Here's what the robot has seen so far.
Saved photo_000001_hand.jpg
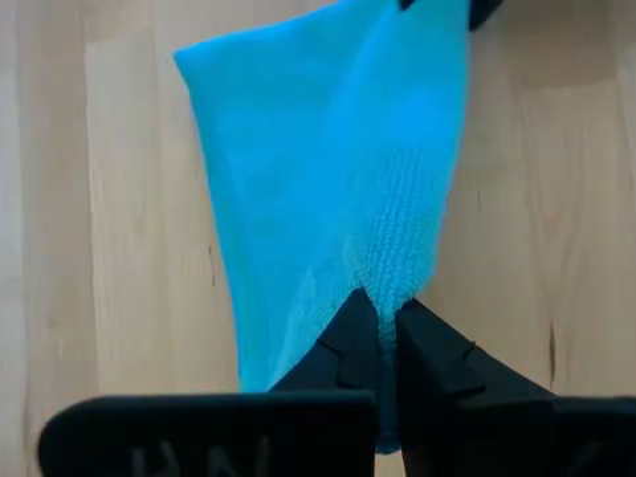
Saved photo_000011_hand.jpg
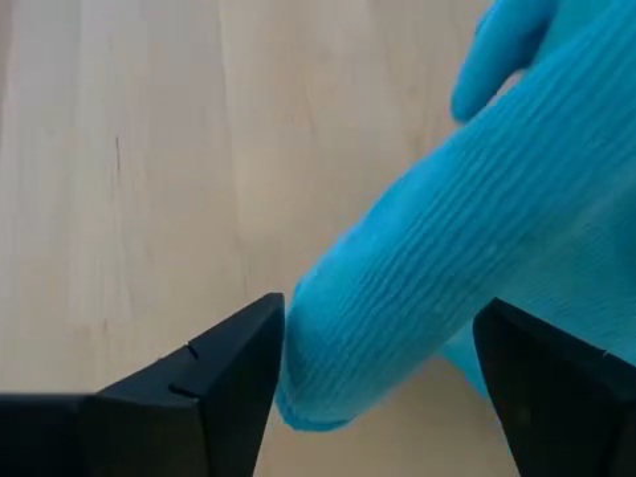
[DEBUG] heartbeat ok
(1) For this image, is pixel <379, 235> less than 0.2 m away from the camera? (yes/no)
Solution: yes
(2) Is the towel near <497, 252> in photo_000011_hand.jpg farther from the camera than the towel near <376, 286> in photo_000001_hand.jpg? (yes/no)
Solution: no
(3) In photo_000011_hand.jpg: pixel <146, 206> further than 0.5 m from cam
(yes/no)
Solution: no
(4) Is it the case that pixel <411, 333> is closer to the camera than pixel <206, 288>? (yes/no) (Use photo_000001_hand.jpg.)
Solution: yes
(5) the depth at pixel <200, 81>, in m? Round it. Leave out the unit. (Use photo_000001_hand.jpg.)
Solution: 0.23
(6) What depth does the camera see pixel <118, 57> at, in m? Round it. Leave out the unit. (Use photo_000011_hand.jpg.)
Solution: 0.28
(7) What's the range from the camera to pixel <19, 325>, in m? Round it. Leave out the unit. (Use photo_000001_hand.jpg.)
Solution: 0.26
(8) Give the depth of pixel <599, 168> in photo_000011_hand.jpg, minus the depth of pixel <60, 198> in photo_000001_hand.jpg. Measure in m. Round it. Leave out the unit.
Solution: -0.19
